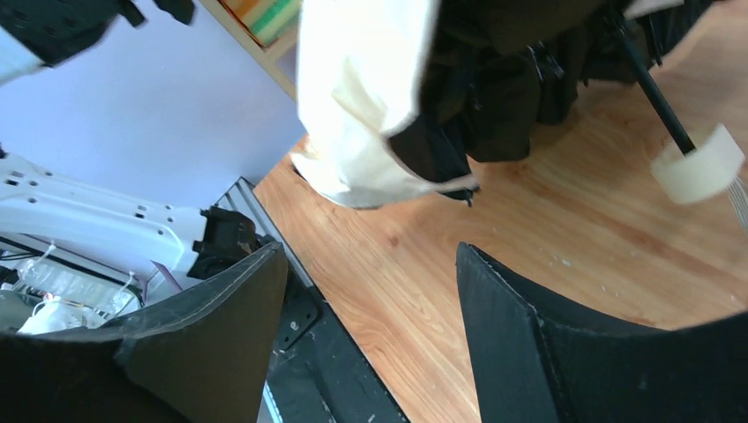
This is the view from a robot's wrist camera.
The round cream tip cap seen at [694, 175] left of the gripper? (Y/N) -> N.
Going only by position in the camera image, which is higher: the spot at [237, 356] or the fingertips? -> The fingertips.
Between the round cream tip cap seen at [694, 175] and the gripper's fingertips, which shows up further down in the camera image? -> The gripper's fingertips.
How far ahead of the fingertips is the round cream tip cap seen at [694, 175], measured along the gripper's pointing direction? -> 56 millimetres.
